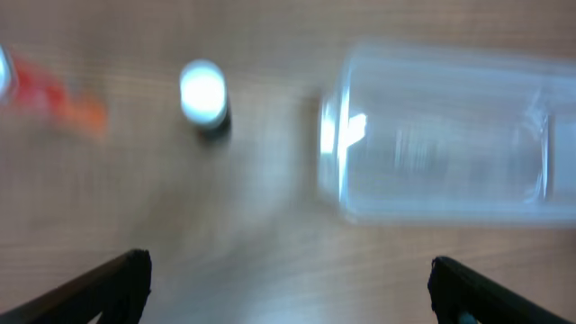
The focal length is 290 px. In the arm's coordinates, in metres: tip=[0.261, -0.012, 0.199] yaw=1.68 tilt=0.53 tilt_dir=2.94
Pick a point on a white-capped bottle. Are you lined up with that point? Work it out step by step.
White-capped bottle: pixel (204, 90)
Going straight down, the gripper lands at: (253, 204)
Gap right in the image: about -0.037 m
Gap up in the image: about 0.083 m
Image right, in the arm's axes = (cos(yaw), sin(yaw)) = (cos(1.68), sin(1.68)) = (-0.109, 0.994)
Image up, in the arm's axes = (-sin(yaw), cos(yaw)) = (-0.994, -0.109)
Move = gap right * image right + gap up * image up = -0.037 * (-0.109, 0.994) + 0.083 * (-0.994, -0.109) = (-0.078, -0.046) m
Goal = tip + move = (0.261, -0.012) + (-0.078, -0.046) = (0.183, -0.058) m
Length of the move = sqrt((-0.078)^2 + (-0.046)^2) = 0.091 m
Lined up (within 0.02 m)? 0.091 >= 0.02, so no
